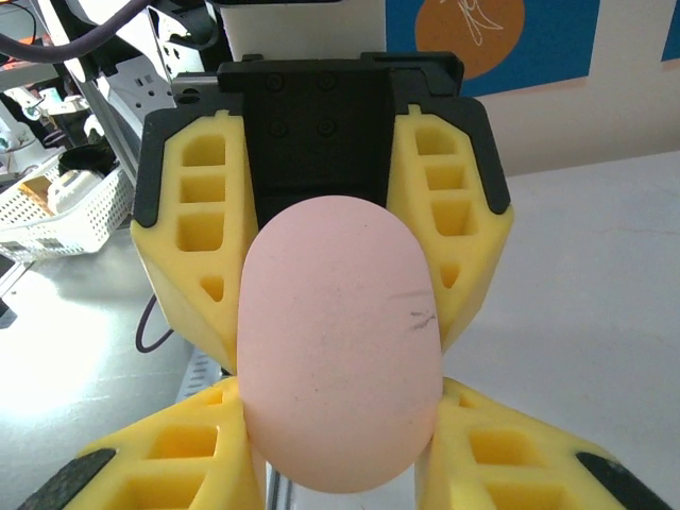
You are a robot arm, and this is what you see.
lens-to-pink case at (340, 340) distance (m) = 0.078
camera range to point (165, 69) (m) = 0.274
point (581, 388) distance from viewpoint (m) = 0.397
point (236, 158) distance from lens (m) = 0.104
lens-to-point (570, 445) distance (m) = 0.064
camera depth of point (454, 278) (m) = 0.092
